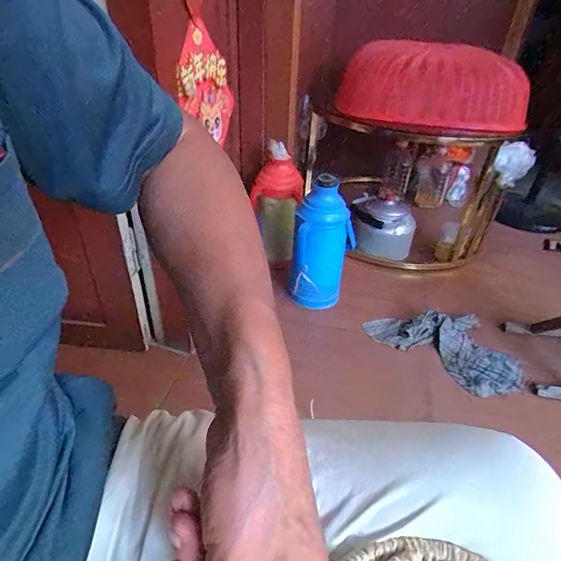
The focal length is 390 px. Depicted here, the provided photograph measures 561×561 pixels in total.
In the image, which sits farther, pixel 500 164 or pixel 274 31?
pixel 500 164

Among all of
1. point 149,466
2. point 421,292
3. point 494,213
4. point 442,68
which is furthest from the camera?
point 494,213

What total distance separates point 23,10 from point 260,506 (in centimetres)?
26.8

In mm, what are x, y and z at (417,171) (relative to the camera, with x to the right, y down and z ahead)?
(622, -495, 1789)

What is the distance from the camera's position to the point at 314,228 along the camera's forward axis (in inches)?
41.43

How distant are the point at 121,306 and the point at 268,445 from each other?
0.80 meters

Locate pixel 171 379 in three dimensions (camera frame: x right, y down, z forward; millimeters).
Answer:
(-282, 255, 1013)

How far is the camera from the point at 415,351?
105.0cm

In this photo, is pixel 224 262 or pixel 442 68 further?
pixel 442 68

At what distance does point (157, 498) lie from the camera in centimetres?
29.2

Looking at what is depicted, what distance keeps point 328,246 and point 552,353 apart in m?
0.67

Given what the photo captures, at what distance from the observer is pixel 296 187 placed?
118.0 centimetres

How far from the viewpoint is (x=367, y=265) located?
1390 millimetres

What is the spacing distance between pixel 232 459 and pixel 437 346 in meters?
0.96

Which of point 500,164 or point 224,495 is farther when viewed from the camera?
point 500,164

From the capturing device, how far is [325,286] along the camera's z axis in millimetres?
1087

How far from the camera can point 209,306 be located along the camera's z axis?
0.25 m

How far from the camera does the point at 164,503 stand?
289 millimetres

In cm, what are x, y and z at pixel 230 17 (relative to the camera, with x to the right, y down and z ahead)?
(-12.8, -67.9, 101.4)

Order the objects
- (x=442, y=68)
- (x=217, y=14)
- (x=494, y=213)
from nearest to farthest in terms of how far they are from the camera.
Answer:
(x=217, y=14)
(x=442, y=68)
(x=494, y=213)

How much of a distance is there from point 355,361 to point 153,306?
564 mm

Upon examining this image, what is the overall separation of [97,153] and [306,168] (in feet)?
4.04

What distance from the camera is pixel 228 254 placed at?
10.44 inches
